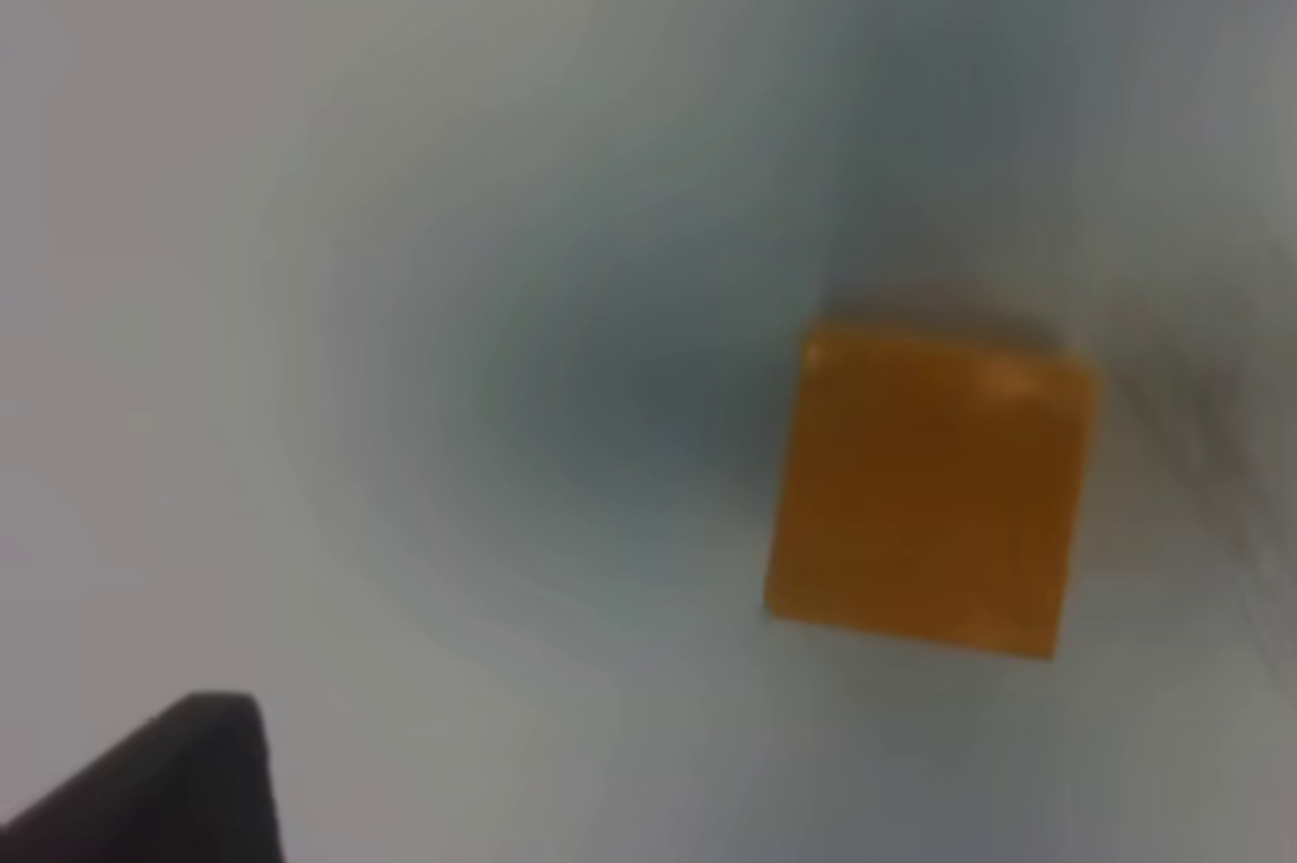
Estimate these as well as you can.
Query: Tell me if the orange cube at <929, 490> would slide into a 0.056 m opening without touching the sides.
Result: Yes
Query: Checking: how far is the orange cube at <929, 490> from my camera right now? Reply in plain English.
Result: The camera is separated from the orange cube at <929, 490> by 216 mm.
